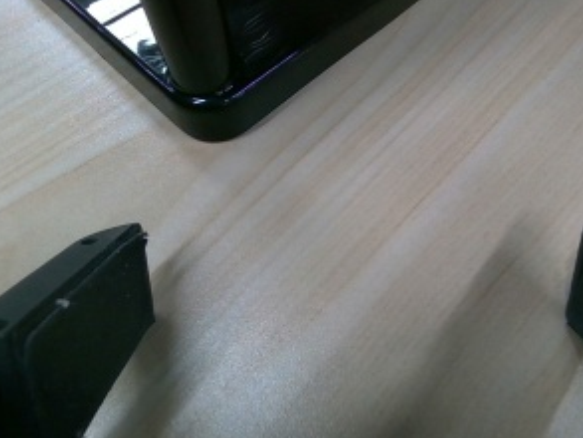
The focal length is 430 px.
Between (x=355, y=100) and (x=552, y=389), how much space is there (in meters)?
0.086

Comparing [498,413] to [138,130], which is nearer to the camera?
[498,413]

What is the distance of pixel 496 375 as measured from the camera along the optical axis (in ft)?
0.295

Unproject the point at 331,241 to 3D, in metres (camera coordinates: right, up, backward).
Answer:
(0.010, -0.006, -0.105)

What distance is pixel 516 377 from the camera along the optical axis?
89 millimetres

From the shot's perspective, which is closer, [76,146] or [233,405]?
[233,405]

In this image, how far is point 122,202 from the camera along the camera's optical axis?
0.112 meters

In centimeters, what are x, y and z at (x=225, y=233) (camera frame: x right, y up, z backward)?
(-1.6, -0.4, -10.7)

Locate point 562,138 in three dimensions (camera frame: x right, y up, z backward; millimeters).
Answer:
(75, 22, -114)

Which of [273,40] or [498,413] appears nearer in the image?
[498,413]

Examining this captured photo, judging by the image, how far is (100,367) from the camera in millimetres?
72

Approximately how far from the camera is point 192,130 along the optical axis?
116 millimetres

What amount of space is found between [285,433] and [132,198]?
67 millimetres

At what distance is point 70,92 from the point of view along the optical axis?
128 mm

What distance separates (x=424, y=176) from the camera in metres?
0.111

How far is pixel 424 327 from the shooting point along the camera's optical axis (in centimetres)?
9.5

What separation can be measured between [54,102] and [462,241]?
119 mm

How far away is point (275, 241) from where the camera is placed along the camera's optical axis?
105 millimetres

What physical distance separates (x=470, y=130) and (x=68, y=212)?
108mm

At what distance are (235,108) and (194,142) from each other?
1.6 cm

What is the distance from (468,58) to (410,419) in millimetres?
103
